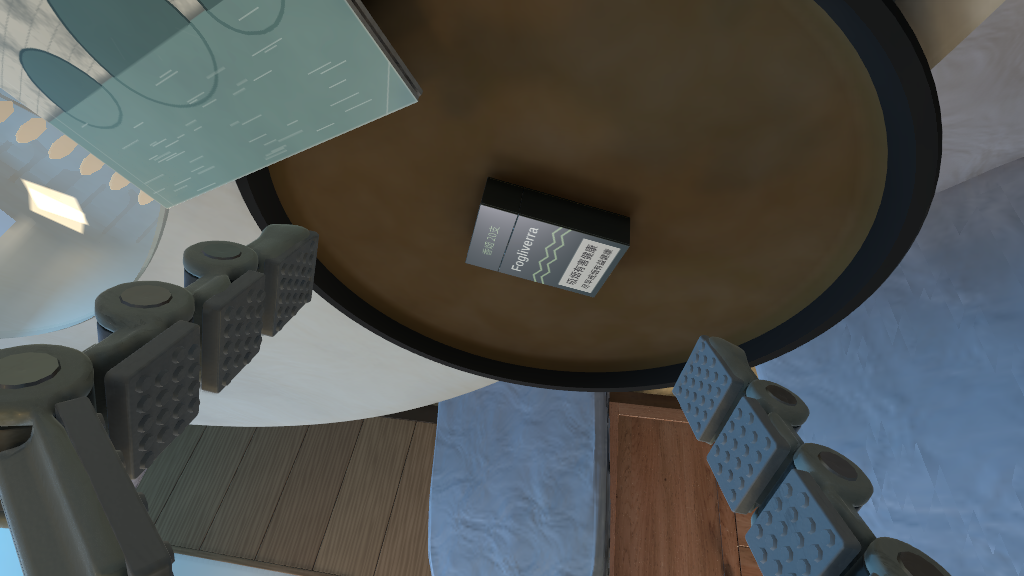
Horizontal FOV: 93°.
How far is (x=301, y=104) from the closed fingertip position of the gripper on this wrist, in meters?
0.14

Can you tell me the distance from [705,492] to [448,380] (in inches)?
68.53

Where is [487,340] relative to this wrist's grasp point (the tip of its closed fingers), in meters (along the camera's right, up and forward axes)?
(-0.021, -0.039, 0.292)

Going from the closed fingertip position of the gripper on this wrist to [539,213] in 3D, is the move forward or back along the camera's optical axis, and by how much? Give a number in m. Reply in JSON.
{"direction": "forward", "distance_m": 0.127}

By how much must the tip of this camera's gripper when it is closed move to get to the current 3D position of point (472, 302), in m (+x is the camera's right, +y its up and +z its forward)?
(-0.030, -0.003, 0.245)

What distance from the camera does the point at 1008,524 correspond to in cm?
47.3

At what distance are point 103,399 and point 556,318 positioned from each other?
0.33 metres

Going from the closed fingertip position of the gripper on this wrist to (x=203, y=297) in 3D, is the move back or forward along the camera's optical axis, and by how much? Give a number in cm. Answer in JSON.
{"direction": "back", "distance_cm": 5.2}

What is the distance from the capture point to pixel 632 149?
253 mm

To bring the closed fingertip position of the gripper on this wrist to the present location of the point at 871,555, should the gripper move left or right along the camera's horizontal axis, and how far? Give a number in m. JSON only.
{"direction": "right", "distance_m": 0.064}

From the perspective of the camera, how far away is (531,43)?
217 millimetres

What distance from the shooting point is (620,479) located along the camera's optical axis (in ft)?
6.43

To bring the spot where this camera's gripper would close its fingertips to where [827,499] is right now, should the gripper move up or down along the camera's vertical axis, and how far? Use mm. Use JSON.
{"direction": "down", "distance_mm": 32}

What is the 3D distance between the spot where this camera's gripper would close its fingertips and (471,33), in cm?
14.0

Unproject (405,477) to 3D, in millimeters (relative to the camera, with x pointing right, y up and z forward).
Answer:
(-543, -966, 2499)

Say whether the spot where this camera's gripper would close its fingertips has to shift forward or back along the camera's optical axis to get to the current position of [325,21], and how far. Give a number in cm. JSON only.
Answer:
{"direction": "forward", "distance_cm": 2.8}

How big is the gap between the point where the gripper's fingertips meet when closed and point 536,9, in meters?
0.14

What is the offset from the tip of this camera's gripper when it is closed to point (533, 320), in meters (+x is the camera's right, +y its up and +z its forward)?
(0.019, -0.018, 0.253)

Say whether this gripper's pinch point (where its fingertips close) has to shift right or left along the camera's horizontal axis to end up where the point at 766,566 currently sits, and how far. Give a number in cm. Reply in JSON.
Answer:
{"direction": "right", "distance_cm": 5.4}

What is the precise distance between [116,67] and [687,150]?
26.2 centimetres
